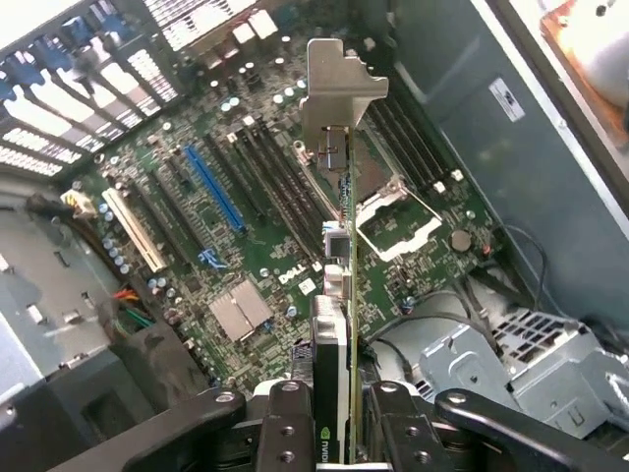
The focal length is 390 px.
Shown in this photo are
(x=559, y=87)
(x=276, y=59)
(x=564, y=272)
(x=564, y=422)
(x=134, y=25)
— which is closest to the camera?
(x=559, y=87)

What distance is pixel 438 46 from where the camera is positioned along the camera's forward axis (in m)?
0.298

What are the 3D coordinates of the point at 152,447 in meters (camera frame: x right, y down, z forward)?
(-0.033, 0.042, 0.078)

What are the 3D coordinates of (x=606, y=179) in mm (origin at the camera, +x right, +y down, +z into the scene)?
(172, -36, 224)

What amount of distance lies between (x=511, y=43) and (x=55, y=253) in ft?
1.135

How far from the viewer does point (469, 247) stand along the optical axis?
0.370 metres

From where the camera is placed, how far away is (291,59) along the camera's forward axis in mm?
368

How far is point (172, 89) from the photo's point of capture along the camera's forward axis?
33.9 cm

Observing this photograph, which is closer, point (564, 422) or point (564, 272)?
point (564, 422)

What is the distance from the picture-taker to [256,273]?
0.362 metres

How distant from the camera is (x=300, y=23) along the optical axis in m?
0.370

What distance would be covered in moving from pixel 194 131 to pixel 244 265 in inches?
5.30

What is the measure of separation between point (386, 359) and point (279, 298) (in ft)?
0.395

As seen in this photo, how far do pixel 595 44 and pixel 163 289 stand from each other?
0.493 m

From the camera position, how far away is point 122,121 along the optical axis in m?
0.338

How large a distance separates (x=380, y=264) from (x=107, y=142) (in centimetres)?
27.7

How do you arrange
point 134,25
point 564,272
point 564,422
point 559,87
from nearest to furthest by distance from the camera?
point 559,87 → point 134,25 → point 564,422 → point 564,272

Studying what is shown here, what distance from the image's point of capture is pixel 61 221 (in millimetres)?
323

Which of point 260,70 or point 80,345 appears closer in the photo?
point 80,345

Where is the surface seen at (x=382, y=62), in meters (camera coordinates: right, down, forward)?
(0.066, -0.171, 0.369)

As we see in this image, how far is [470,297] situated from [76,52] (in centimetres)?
38.4

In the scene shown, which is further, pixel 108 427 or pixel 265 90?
pixel 265 90

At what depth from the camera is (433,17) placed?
28.1cm
